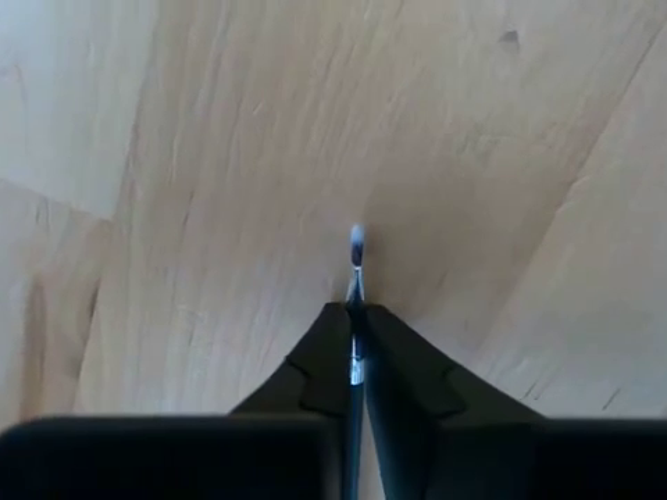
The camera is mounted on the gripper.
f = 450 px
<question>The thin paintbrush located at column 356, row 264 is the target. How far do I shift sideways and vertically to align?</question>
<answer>0.1 inches left, 0.6 inches up.</answer>
